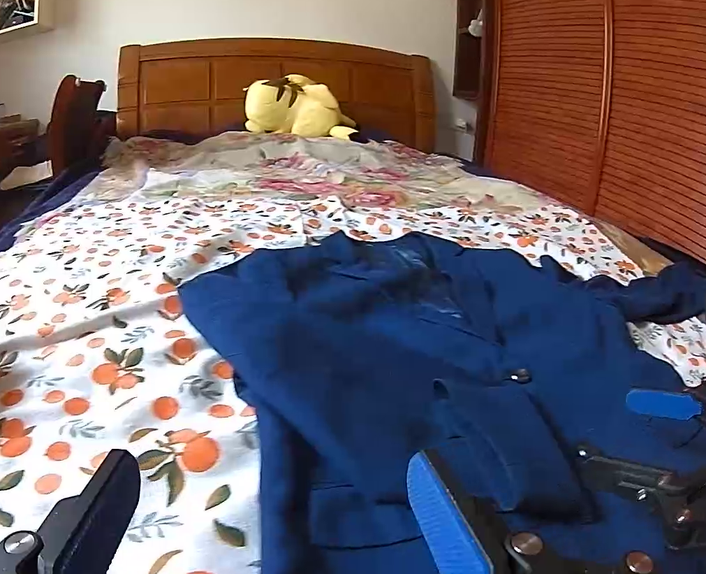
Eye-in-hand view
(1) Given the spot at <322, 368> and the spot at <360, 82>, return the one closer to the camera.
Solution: The spot at <322, 368>.
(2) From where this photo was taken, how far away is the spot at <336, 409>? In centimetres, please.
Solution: 26.5 cm.
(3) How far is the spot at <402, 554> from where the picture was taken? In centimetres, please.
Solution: 17.4 cm.
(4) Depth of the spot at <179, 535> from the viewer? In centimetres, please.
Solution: 17.4 cm.
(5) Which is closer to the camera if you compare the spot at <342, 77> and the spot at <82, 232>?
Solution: The spot at <82, 232>.
